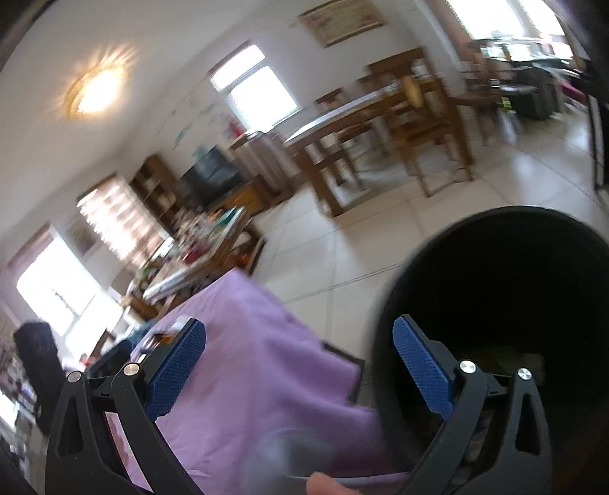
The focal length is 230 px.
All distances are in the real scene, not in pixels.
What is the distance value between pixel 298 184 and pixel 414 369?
3.601 metres

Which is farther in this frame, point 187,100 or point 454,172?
point 187,100

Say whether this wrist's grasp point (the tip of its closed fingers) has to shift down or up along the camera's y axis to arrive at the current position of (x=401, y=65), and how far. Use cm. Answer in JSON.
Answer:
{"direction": "up", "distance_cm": 116.5}

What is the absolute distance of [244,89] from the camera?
109.98 inches

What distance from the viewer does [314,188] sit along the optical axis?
199.2cm

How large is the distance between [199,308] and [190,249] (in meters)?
1.914

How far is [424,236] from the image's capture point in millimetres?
1245

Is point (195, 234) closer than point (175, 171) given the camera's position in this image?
Yes

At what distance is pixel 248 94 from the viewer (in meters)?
2.835

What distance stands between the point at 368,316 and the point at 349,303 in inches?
6.33

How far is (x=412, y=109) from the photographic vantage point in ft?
3.935

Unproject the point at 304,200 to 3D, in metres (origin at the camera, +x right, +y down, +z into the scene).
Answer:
(0.041, -0.682, 2.901)

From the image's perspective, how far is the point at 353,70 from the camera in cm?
234.9

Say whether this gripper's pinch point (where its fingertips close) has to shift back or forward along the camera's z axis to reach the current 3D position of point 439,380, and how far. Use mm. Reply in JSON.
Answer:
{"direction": "back", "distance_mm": 63}

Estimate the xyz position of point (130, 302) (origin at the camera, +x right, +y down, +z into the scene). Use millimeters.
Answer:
(-2433, 669, 2652)

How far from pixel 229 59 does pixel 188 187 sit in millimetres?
2300

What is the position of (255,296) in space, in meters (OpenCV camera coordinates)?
(-0.088, 0.078, 0.440)

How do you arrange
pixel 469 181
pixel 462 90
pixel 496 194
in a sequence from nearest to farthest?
pixel 496 194 → pixel 469 181 → pixel 462 90

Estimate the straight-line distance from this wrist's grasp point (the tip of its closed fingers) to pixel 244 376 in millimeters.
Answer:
162

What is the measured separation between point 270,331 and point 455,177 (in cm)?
179.4

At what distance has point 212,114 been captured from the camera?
3023 mm

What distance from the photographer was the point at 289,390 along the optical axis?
22.2cm

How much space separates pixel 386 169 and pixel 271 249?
57.72 inches

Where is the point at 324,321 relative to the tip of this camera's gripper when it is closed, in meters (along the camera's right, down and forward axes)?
(0.127, 0.327, 1.112)

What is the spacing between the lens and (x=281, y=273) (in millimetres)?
1896

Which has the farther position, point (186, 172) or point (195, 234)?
point (186, 172)

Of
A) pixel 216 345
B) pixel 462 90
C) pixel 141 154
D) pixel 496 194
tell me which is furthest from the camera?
pixel 141 154
